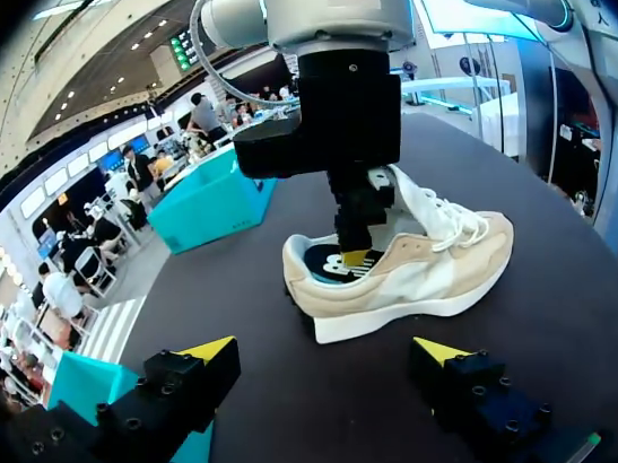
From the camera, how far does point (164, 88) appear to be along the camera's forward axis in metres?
5.665

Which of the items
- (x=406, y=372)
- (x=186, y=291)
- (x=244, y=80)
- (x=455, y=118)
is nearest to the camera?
(x=406, y=372)

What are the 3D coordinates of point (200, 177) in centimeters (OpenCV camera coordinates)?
(-41.2, -20.8, 82.8)

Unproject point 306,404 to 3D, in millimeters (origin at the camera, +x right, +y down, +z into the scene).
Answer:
(-5, 181, 203)

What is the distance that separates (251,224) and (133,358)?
1.344ft

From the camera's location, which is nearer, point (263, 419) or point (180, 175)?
point (263, 419)

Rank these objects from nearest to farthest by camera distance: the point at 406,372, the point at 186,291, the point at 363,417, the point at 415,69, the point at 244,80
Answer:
the point at 363,417, the point at 406,372, the point at 186,291, the point at 415,69, the point at 244,80

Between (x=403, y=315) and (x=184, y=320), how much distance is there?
0.372 metres

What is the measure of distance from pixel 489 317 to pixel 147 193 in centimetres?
513.7

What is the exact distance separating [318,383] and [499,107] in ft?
6.804

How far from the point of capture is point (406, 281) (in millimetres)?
200

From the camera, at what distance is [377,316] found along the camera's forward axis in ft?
0.760

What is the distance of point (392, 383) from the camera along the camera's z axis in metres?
0.191

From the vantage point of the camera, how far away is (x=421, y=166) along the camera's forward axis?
0.512m

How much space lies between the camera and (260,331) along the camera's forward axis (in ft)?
1.002

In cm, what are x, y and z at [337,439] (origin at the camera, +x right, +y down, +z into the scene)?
(2.3, 19.7, 16.2)

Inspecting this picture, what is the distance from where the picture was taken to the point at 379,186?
142 millimetres

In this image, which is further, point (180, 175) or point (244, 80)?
point (244, 80)

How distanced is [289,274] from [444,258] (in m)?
0.151

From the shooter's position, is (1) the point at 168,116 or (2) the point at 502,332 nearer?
(2) the point at 502,332

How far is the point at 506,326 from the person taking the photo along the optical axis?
0.178 metres

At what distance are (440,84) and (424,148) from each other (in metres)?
1.839

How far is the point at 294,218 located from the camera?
515 millimetres
